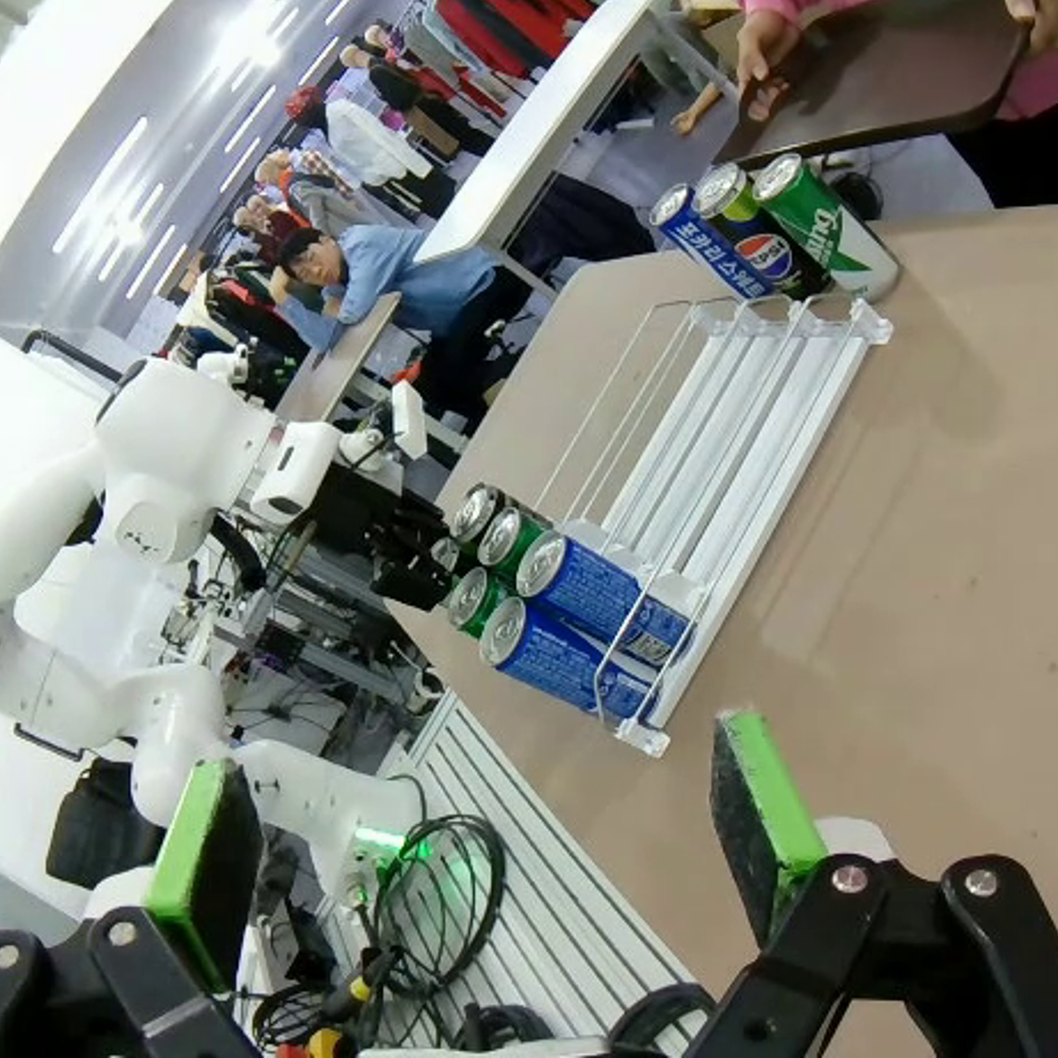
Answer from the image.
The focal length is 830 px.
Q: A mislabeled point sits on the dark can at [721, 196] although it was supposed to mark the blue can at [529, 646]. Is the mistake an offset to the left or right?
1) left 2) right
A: 2
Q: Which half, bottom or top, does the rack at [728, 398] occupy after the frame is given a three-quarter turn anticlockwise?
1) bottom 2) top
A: 1
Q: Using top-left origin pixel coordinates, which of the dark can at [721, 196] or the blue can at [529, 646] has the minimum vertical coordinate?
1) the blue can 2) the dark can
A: 2
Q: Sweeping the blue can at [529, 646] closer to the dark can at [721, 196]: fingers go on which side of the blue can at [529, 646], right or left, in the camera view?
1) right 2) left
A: 2
